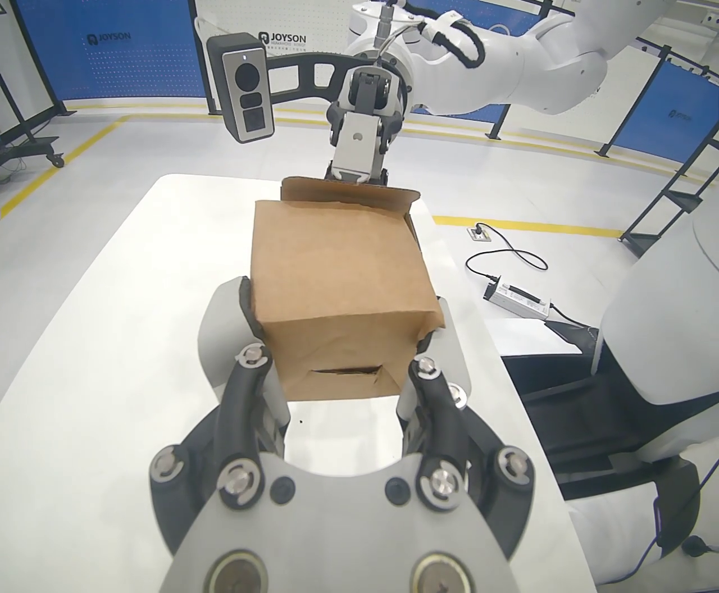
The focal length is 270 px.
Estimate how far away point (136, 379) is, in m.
0.289
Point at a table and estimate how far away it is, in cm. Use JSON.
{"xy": [113, 281], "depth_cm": 37.1}
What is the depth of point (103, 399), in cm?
27.0
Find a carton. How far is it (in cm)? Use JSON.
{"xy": [337, 281], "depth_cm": 11.1}
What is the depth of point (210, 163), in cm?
186.6
